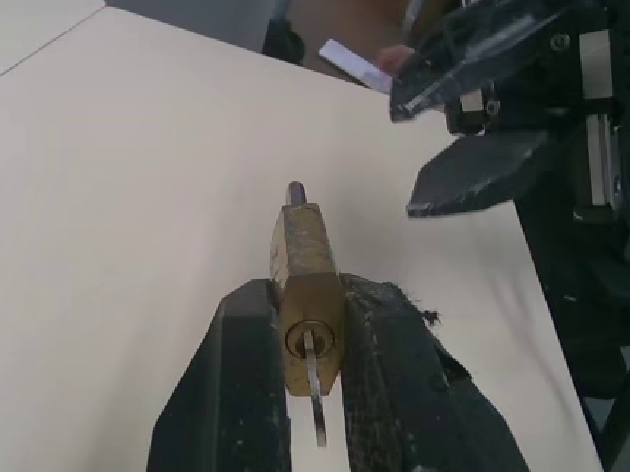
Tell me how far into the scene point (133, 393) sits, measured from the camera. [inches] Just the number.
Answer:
8.5
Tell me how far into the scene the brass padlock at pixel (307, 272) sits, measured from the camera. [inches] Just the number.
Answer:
3.6
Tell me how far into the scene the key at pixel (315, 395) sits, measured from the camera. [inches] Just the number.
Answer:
3.6
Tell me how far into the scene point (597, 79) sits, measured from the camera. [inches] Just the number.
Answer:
6.7
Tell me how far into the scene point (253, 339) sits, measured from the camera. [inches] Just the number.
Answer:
3.1
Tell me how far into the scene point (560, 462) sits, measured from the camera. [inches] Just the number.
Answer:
10.4
